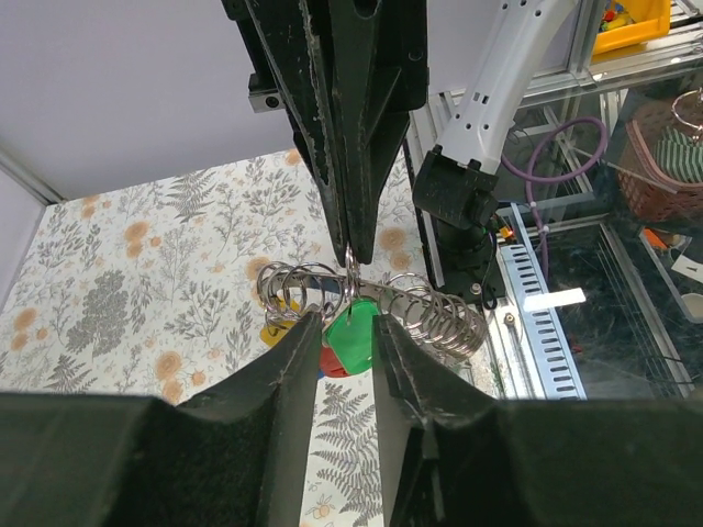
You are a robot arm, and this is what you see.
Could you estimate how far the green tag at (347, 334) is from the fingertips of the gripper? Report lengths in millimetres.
8 mm
